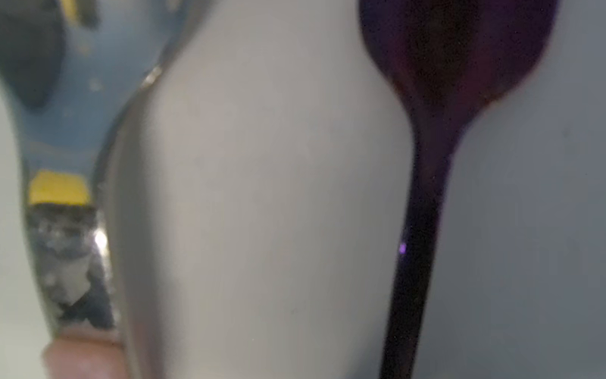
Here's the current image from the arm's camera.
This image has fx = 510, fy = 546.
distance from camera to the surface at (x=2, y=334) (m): 0.10
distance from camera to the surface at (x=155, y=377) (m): 0.10
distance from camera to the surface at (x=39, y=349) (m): 0.10
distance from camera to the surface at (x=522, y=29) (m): 0.06
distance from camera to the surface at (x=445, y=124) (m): 0.07
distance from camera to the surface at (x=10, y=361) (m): 0.11
